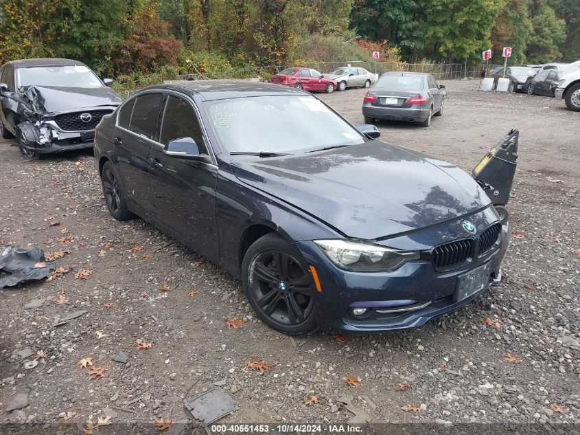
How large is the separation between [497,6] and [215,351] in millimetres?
57733

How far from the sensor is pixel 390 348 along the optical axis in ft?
10.8

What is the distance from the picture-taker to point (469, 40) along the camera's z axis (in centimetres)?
5206

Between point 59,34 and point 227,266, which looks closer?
point 227,266

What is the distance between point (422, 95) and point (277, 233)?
1090 cm

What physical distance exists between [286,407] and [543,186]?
6411 mm

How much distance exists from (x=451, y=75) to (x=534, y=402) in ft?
186

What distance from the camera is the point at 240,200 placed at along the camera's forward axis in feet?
11.4

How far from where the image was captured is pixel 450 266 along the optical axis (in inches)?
119

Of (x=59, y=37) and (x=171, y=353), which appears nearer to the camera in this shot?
(x=171, y=353)

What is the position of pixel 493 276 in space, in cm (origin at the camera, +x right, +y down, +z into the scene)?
(159, 46, 350)

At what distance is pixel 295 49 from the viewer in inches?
1272

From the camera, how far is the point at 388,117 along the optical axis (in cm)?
1293

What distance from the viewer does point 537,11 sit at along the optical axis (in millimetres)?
69250

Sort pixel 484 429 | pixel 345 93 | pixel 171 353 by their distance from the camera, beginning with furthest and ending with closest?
pixel 345 93, pixel 171 353, pixel 484 429

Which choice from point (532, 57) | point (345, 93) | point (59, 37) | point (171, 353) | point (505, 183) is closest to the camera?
point (171, 353)

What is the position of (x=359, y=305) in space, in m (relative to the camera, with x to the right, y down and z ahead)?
(0.45, 0.57, 2.90)

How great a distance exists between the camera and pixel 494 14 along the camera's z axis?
5009cm

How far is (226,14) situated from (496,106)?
1864 centimetres

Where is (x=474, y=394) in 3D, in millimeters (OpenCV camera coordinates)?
(1176, 1127, 2863)

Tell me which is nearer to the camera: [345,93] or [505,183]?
[505,183]

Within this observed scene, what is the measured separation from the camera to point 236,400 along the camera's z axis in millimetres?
2828

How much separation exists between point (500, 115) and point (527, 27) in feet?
182
